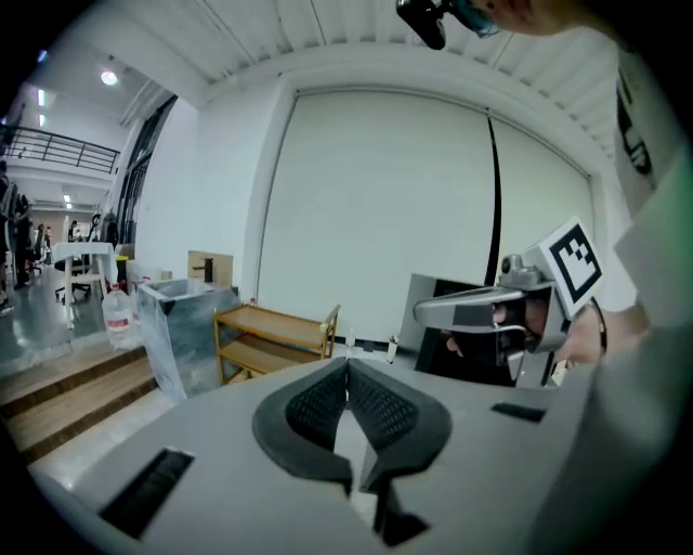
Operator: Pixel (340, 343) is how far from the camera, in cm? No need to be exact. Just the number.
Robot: 122
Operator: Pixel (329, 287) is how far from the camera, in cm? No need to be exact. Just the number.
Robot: 115
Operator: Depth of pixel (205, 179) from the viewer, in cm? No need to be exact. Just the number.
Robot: 105
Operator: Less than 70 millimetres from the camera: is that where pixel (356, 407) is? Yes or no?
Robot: no
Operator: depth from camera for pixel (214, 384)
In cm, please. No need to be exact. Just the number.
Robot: 80
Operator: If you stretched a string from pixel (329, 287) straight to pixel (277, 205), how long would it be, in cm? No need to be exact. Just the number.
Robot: 75
